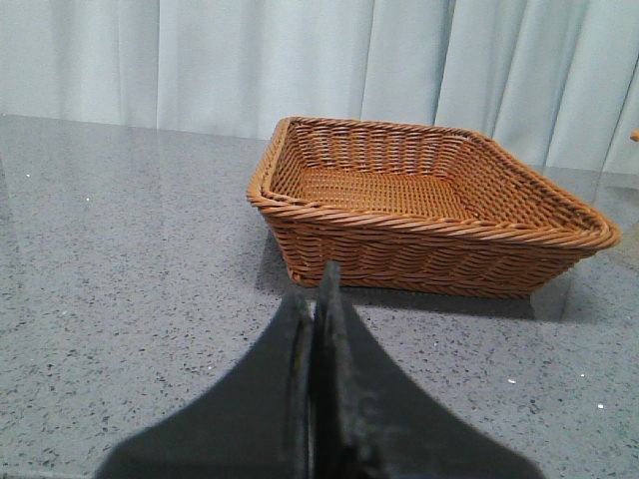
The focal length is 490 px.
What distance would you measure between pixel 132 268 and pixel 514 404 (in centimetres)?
25.5

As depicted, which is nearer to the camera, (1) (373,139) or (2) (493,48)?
(1) (373,139)

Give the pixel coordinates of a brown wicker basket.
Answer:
(430,214)

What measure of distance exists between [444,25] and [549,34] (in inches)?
6.16

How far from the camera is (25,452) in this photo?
195mm

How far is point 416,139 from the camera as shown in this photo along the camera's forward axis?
23.75 inches

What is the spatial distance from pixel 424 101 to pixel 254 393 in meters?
0.739

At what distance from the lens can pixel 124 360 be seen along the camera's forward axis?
252 mm

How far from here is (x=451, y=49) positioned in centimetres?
72.0

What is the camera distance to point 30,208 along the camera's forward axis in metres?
0.433

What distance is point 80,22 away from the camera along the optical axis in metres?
0.721

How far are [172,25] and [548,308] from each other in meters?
0.631

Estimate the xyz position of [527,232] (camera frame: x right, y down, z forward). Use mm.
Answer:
(123, 9, 293)

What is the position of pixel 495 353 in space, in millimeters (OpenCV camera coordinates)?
(102, 80, 288)

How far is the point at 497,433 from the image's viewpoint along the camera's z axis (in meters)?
0.229

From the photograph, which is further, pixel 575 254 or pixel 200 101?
pixel 200 101

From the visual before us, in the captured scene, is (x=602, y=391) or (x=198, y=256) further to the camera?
(x=198, y=256)

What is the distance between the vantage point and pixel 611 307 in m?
0.354
